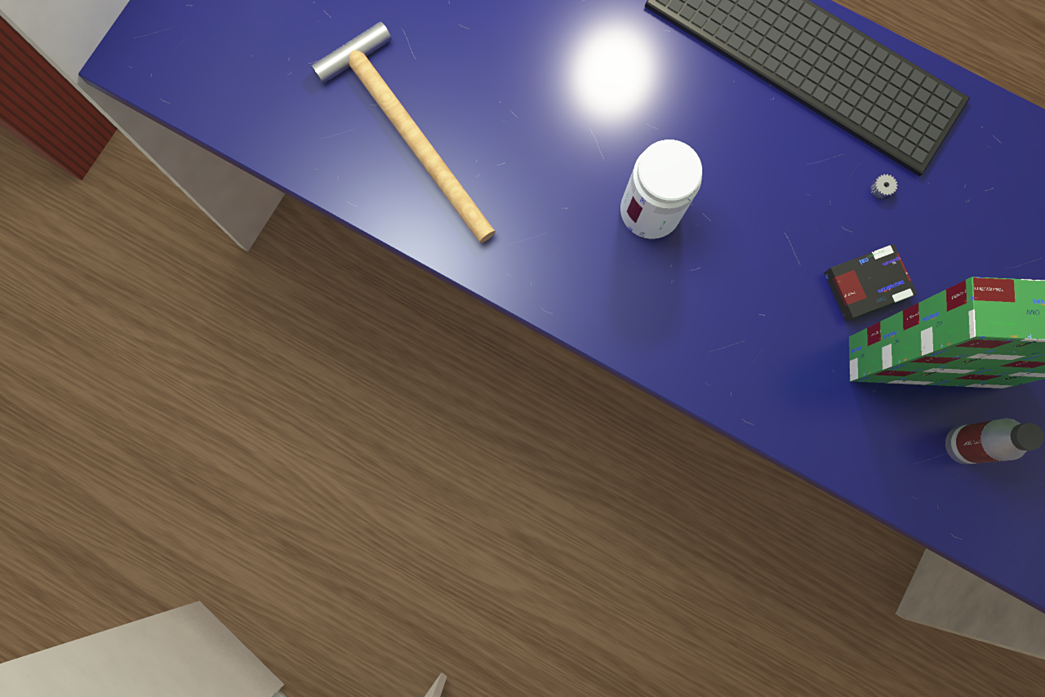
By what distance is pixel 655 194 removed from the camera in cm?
101.9

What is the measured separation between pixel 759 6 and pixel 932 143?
0.965 feet

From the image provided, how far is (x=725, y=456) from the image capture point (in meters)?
1.929

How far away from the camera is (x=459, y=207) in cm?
114.2

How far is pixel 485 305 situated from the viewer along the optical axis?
6.487 ft

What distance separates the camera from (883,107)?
46.52 inches

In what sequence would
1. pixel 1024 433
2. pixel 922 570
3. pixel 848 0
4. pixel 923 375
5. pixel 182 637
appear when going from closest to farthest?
pixel 1024 433, pixel 923 375, pixel 182 637, pixel 922 570, pixel 848 0

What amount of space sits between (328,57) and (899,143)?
76.0 cm

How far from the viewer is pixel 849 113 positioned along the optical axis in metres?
1.182

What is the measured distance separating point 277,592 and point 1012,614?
1385 millimetres

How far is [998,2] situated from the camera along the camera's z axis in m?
2.128

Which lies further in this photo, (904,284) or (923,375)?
(904,284)

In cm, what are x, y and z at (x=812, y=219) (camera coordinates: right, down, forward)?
(38.2, -17.0, 117.1)

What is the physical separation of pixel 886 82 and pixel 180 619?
1.518 m

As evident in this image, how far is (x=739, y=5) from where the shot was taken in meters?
1.204

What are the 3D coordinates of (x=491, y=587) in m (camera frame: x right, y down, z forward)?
(-0.066, 0.502, 1.873)

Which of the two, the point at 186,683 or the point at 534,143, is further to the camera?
the point at 186,683
